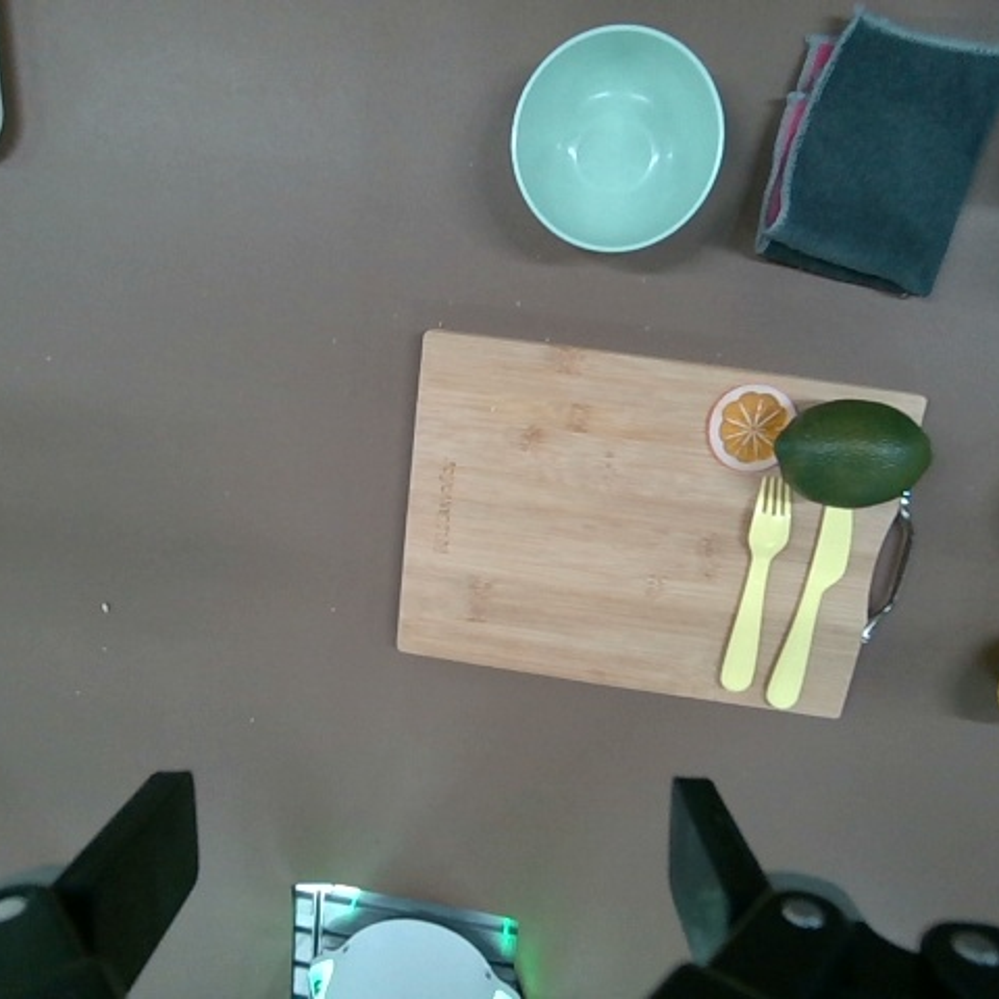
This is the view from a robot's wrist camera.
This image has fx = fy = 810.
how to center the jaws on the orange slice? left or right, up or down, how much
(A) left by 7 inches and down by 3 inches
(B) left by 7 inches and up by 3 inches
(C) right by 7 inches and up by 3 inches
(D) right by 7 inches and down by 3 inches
(C)
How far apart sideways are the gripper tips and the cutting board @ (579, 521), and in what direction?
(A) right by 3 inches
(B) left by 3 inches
(A)
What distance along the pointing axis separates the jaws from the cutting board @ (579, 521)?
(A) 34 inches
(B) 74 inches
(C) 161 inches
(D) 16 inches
(D)
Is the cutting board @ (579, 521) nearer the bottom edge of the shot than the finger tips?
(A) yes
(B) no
(B)
